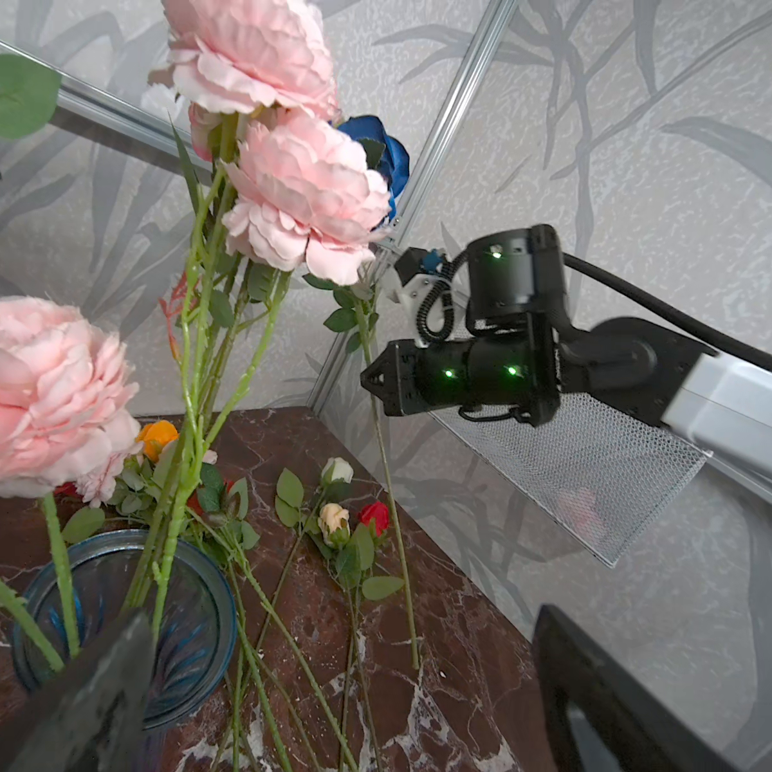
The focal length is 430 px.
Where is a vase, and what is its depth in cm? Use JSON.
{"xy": [195, 647], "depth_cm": 23.4}
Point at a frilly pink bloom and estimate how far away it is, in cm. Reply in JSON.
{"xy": [247, 49], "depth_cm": 16.0}
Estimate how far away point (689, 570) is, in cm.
58.5
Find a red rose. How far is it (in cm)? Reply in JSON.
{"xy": [375, 513], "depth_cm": 67.8}
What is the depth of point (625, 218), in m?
0.636
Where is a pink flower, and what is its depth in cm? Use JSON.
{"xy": [15, 390], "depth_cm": 14.2}
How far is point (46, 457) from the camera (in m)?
0.146
